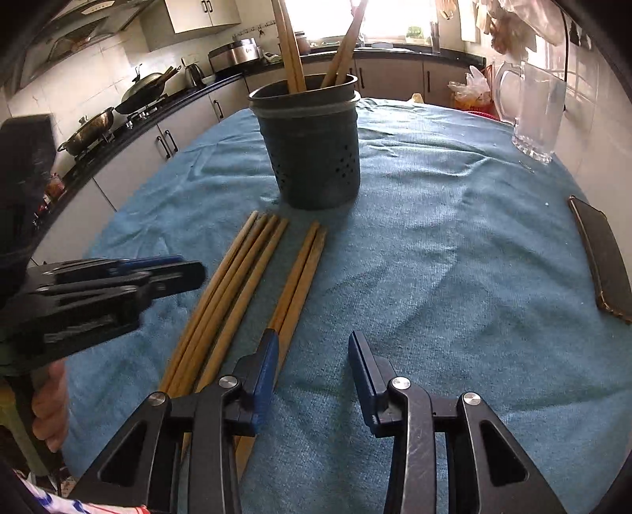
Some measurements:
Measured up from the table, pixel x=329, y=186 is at 0.02 m.
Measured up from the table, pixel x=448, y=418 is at 0.05 m.
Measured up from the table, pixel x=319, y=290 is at 0.00 m.
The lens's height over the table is 0.13 m.
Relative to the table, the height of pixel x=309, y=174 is 0.04 m.
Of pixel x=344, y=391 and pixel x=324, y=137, pixel x=324, y=137 is higher.
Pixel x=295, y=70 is 0.11 m above the table.
